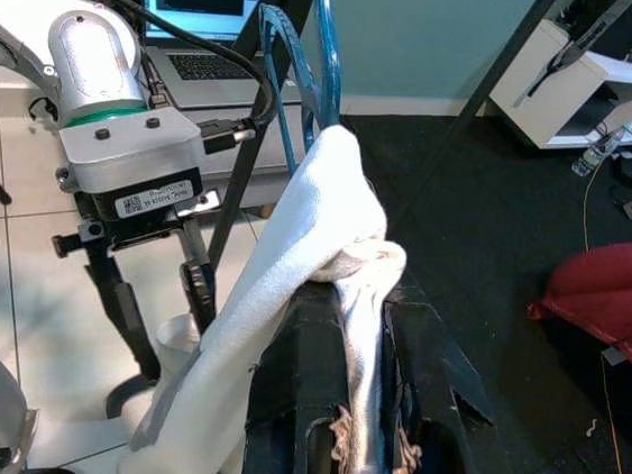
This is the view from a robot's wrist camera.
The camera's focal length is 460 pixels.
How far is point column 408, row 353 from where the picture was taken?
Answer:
7.0 centimeters
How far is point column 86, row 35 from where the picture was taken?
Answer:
25.9 centimeters
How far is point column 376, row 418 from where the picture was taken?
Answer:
7.4 centimeters
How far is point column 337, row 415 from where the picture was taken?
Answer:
6.2 centimeters
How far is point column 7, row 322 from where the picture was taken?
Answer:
89.1 centimeters
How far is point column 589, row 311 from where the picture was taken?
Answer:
112.5 centimeters
